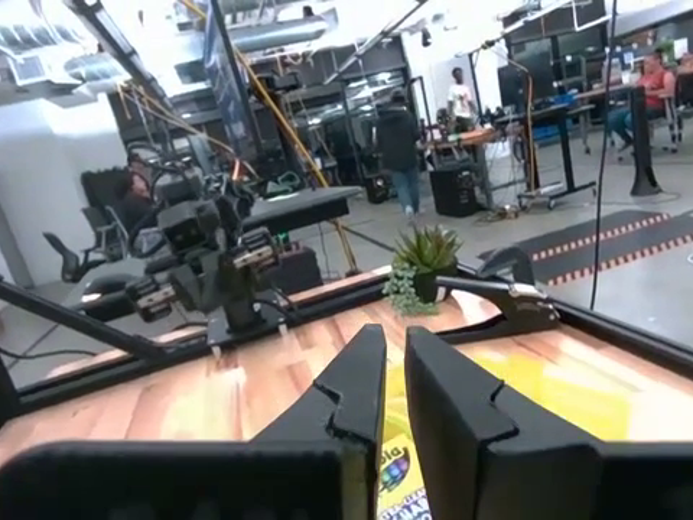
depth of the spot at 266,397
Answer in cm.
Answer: 56.7
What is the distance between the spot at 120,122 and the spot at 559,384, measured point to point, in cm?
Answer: 568.1
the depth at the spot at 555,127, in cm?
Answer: 502.2
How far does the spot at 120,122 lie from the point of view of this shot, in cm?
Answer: 516.1
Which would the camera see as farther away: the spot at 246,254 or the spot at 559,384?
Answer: spot at 246,254
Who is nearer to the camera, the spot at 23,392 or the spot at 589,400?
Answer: spot at 589,400
